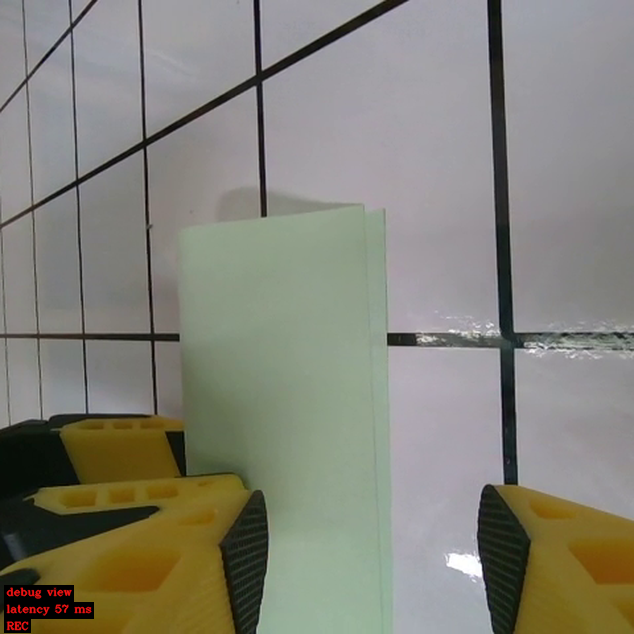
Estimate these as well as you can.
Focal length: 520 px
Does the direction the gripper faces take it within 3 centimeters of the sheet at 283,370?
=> no
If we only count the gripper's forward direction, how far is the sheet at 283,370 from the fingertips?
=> approx. 9.3 centimeters
